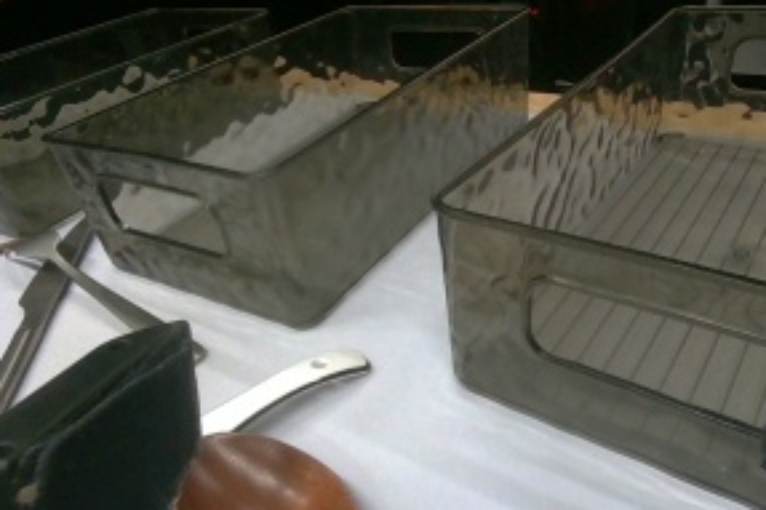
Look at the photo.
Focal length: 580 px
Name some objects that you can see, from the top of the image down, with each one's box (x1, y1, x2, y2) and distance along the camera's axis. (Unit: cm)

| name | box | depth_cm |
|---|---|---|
| clear gray plastic bin | [48, 5, 528, 328] | 21.4 |
| metal tongs | [5, 214, 208, 363] | 31.4 |

